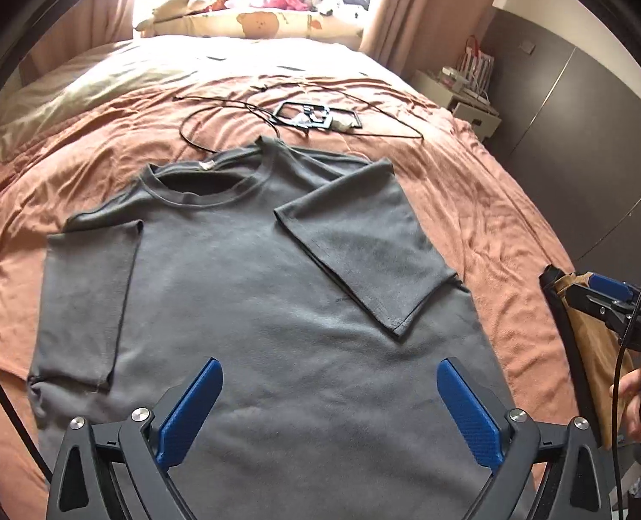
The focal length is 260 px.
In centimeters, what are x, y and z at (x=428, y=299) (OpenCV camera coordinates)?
(12.6, 4.5, 28.5)

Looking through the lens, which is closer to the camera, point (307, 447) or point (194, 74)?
point (307, 447)

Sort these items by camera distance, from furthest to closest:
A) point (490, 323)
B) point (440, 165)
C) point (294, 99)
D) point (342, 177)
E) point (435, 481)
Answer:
point (294, 99), point (440, 165), point (342, 177), point (490, 323), point (435, 481)

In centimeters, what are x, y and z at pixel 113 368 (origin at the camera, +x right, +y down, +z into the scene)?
(-20.7, 10.2, 18.4)

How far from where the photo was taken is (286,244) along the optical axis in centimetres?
30.3

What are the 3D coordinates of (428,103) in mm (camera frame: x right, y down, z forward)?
(351, -531, 714)

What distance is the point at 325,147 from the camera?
0.402m

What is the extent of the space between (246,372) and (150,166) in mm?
319

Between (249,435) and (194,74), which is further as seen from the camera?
(194,74)

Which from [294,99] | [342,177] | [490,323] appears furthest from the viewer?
[294,99]

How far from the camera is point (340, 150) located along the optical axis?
406 millimetres

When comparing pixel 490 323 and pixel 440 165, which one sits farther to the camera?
pixel 440 165

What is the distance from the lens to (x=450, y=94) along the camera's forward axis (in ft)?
3.367

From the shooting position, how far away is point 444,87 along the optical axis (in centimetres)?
104.8

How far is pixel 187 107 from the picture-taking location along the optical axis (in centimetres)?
44.3

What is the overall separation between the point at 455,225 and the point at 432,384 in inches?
9.72

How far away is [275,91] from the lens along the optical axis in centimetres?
51.5

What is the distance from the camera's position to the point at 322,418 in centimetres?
19.7

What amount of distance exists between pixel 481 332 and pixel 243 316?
275 millimetres

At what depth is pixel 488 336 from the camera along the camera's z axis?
0.894ft

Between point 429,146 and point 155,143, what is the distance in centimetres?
49.4

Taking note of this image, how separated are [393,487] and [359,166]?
1.369 ft

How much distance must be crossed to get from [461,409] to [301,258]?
0.236 metres
